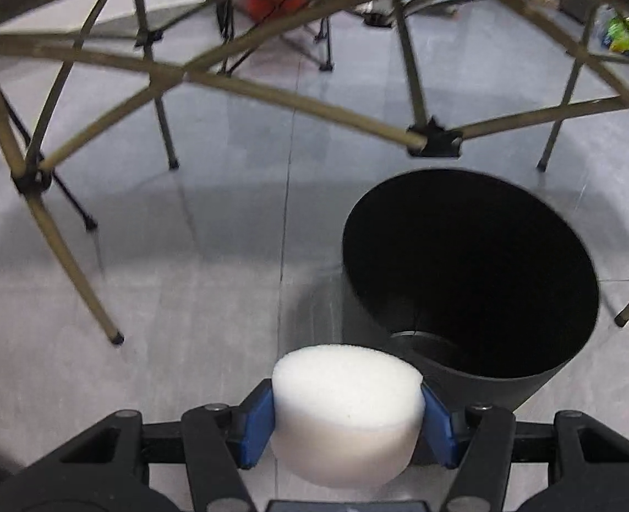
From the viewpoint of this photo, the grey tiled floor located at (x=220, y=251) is 693 mm away.
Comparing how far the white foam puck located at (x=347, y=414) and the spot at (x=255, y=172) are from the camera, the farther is the spot at (x=255, y=172).
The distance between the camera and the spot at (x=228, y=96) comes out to 1082 mm.
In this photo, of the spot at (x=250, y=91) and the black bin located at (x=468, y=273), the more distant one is the black bin located at (x=468, y=273).
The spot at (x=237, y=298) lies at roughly 626 mm from the camera.
